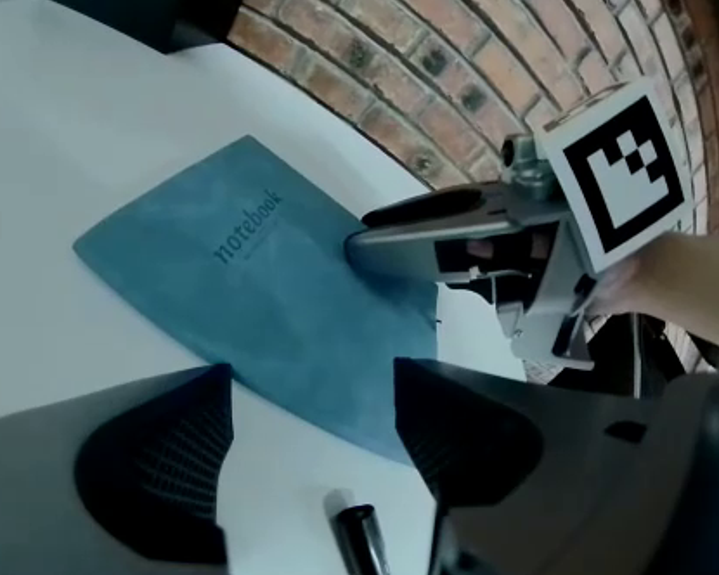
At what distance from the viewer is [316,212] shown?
0.183 m

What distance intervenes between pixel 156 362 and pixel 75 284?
49mm

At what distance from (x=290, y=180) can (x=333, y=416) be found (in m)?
0.159

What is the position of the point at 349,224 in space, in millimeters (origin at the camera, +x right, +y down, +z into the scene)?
(-7, -49, 201)

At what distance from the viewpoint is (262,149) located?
17.5cm

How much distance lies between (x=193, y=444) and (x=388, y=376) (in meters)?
0.124

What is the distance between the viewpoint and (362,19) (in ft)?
0.751

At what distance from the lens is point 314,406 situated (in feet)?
0.416

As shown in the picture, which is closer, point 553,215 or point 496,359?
point 553,215

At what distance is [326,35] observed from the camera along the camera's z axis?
243 millimetres

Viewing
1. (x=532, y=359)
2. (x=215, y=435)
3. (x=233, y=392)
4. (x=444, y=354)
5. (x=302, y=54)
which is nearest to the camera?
(x=215, y=435)

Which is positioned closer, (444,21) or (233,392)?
(233,392)

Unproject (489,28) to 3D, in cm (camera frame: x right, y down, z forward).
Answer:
(18.9, -31.8, 23.0)

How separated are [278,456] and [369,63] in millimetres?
412

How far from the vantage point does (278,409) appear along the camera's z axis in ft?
0.381

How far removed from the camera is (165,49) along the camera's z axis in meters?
0.147

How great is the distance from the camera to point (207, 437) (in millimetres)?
72

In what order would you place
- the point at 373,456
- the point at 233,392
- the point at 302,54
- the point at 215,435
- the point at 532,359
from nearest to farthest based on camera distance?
the point at 215,435, the point at 233,392, the point at 373,456, the point at 532,359, the point at 302,54

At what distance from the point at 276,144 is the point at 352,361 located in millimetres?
190

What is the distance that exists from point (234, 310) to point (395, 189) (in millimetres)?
272

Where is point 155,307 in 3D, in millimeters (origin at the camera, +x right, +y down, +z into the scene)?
(-86, 12, 92)

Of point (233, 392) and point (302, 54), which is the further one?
point (302, 54)

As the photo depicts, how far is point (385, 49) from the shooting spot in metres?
0.259
